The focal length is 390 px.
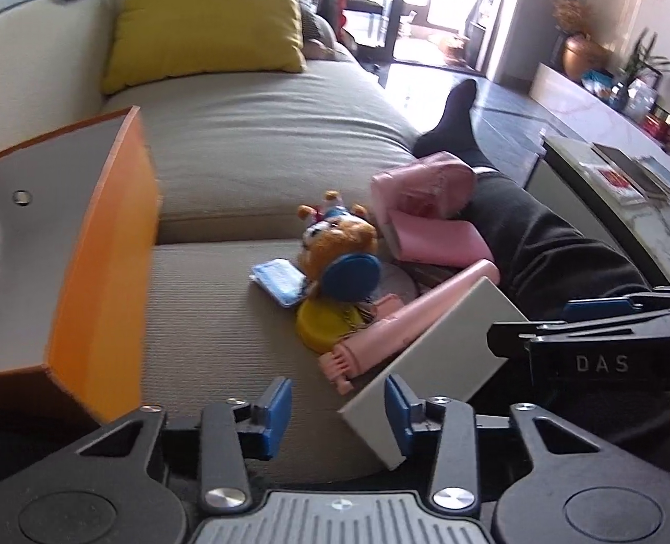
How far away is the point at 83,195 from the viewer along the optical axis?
351 mm

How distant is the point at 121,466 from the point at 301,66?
81.5 centimetres

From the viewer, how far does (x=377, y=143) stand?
1.752 ft

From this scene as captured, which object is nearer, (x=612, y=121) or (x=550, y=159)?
(x=550, y=159)

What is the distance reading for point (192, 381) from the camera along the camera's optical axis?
0.268 meters

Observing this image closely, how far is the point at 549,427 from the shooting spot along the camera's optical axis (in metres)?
0.079

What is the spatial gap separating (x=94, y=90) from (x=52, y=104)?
170 millimetres

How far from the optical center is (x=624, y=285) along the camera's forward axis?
0.231m

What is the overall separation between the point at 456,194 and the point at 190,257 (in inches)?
10.84

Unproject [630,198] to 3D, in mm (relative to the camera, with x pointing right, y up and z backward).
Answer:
(556, 152, -574)

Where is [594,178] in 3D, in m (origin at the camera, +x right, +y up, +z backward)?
(0.498, 0.191, -0.618)

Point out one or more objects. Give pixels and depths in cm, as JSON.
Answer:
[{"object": "orange box", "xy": [99, 278], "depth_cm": 21.7}, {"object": "sofa", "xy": [255, 116], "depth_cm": 55.9}]

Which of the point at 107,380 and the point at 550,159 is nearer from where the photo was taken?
the point at 107,380

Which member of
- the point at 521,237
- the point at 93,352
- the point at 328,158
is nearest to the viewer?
the point at 93,352

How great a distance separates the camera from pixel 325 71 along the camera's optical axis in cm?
77.1

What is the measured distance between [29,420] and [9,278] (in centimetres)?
22.3

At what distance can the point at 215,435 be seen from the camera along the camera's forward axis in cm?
8.1

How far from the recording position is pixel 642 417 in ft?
0.618
